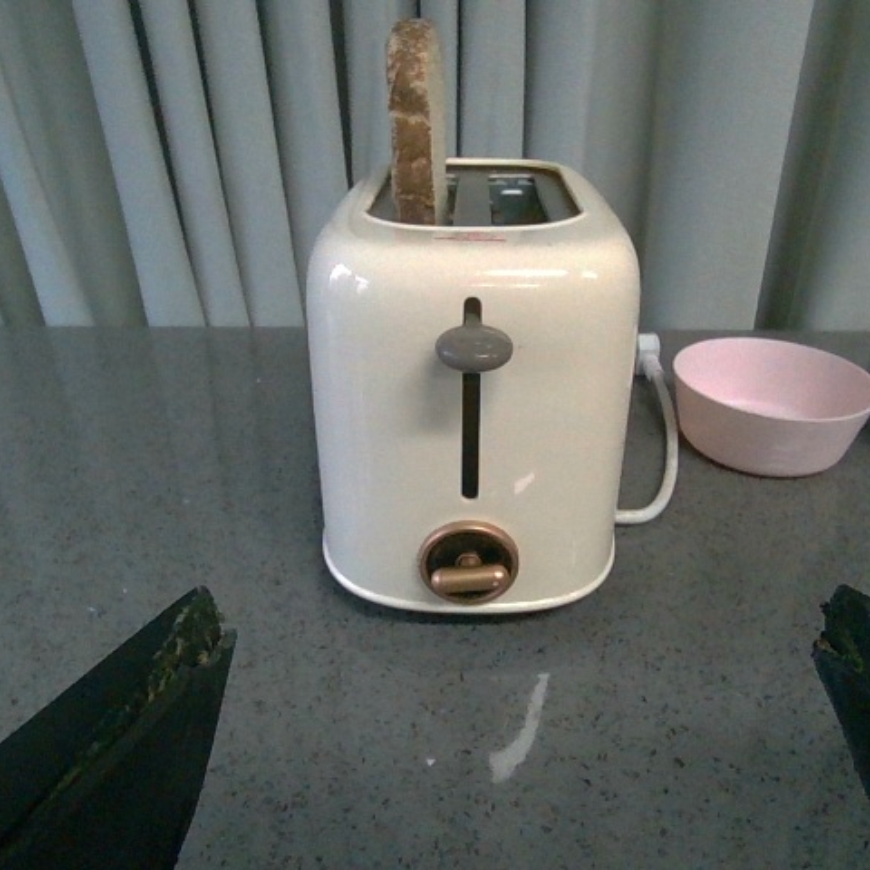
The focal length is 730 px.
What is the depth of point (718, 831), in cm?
23.1
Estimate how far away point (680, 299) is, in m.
0.618
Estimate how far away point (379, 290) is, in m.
0.241
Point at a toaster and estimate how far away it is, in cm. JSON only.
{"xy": [472, 339], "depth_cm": 22.3}
